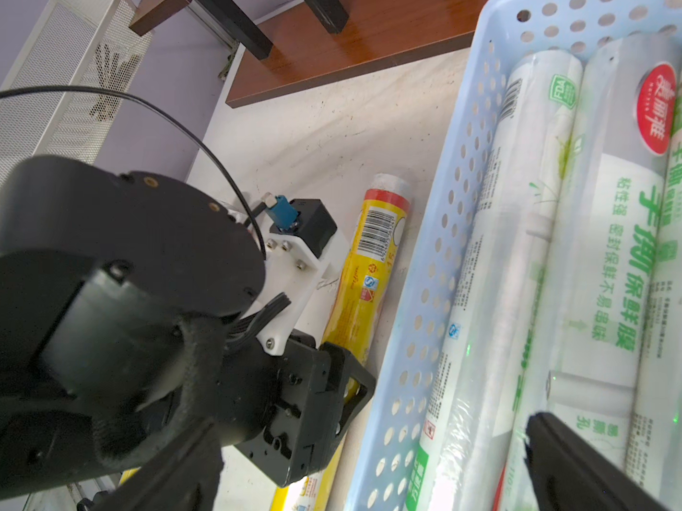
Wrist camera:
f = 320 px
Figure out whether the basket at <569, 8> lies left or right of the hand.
Right.

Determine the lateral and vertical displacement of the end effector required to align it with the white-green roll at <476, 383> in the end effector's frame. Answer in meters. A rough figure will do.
Right by 0.06 m and down by 0.06 m.

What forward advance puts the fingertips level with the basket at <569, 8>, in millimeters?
176 mm.

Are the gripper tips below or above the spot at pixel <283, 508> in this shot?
Above.

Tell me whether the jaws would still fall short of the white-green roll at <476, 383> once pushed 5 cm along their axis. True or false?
True.

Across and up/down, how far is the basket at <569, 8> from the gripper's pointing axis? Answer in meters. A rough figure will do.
Right by 0.12 m and up by 0.12 m.

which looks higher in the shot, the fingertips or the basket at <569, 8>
The basket at <569, 8>.

